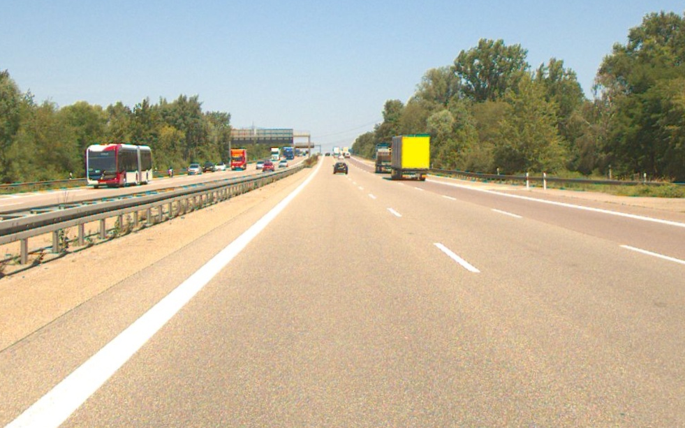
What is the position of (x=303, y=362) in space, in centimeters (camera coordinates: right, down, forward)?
(-31, 111, 892)

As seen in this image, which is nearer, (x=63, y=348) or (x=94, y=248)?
(x=63, y=348)

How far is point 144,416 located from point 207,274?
8990mm

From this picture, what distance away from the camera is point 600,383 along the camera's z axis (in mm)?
8017

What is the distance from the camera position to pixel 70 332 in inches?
407

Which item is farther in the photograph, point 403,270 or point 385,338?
point 403,270

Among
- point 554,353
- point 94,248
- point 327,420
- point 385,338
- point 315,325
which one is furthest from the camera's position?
point 94,248

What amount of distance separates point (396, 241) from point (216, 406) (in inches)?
617

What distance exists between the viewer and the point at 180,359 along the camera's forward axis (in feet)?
29.3

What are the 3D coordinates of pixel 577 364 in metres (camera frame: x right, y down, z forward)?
(1.84, 1.12, 8.83)

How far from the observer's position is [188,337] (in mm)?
10006

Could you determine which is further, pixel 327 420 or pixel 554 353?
pixel 554 353

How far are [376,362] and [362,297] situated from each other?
4263mm

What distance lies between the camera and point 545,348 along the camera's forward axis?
9.59 m

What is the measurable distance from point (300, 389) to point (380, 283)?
7.01 m

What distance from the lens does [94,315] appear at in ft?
37.8

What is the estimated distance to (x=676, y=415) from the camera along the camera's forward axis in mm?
7067

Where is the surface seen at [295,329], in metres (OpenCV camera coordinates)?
(-0.44, 1.02, 10.55)

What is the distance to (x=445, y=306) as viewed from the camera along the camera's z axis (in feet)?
40.5

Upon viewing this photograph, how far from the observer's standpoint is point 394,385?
26.2ft

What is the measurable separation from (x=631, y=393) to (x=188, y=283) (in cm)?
798

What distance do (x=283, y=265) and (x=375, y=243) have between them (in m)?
5.06

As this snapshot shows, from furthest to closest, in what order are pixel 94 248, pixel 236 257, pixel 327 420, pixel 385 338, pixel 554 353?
pixel 94 248 > pixel 236 257 > pixel 385 338 > pixel 554 353 > pixel 327 420
